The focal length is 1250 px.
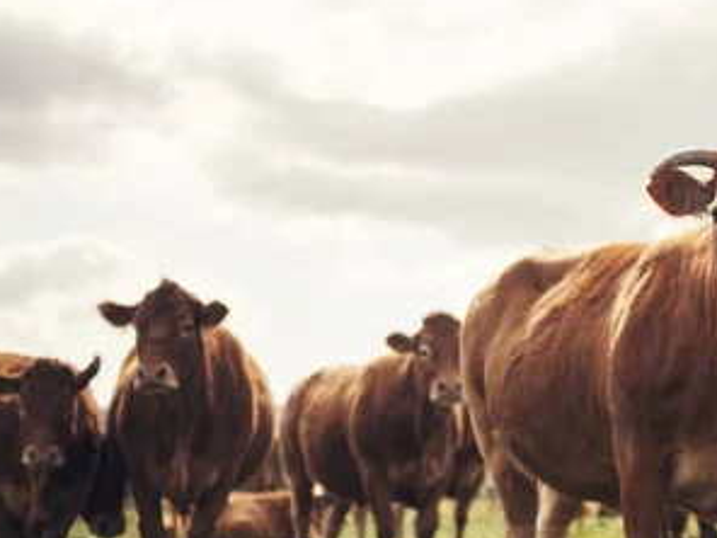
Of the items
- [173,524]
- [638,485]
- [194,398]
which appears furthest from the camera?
[173,524]

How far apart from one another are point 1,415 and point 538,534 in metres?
5.76

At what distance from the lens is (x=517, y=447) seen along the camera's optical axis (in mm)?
8146

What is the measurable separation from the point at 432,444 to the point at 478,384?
17.5 feet

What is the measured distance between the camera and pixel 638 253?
26.4ft

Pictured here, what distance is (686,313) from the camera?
642cm

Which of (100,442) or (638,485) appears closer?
(638,485)

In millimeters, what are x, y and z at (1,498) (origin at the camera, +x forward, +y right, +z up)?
(11729, -3281, -2114)

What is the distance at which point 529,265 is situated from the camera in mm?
9246

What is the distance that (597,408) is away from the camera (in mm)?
7199

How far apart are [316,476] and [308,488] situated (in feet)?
3.62

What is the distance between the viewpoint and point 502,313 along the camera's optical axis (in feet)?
29.6

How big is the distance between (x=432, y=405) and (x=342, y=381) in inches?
90.2

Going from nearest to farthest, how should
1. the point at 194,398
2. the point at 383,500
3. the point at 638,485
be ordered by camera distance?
the point at 638,485
the point at 194,398
the point at 383,500

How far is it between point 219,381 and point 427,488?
319 cm

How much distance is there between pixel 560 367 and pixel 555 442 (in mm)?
467

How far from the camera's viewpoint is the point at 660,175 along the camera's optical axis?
21.3ft

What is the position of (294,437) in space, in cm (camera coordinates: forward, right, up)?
(1750, -89, -235)

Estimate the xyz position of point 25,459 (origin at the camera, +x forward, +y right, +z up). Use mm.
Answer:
(11011, -2869, -1649)

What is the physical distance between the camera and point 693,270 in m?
6.57

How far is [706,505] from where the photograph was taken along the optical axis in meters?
6.39

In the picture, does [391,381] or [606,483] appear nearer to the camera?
[606,483]

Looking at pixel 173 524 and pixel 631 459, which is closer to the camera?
pixel 631 459
